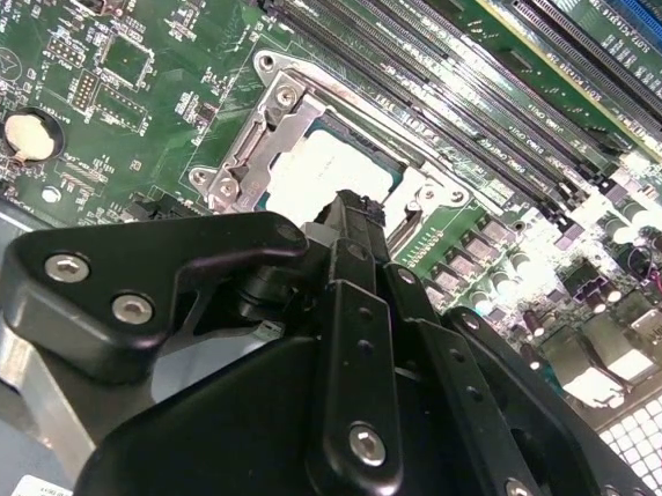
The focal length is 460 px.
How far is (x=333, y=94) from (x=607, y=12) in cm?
9.8

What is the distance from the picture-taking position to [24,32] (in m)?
0.17

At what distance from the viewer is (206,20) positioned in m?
0.16

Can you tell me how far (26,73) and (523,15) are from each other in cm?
18.6

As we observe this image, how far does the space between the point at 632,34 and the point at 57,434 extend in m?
0.20

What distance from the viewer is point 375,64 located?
0.17 meters

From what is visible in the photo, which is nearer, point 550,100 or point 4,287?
point 4,287

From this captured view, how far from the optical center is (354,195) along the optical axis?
0.508 feet

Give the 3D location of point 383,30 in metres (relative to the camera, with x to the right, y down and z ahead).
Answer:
(0.019, -0.077, 0.162)

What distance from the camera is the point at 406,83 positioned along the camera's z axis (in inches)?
6.74

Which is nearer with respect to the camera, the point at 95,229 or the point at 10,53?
the point at 95,229

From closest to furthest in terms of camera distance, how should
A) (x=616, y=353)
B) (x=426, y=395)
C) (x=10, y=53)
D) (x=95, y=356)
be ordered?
(x=95, y=356) < (x=426, y=395) < (x=10, y=53) < (x=616, y=353)

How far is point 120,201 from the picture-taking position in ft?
0.66

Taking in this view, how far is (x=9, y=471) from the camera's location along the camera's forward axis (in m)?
0.14

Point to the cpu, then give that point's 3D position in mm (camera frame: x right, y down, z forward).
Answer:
(317,162), at (-5, -34, 181)

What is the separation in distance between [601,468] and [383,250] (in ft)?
0.24

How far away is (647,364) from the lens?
0.20 m

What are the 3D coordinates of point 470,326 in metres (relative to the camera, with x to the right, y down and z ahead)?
(0.035, 0.020, 0.115)
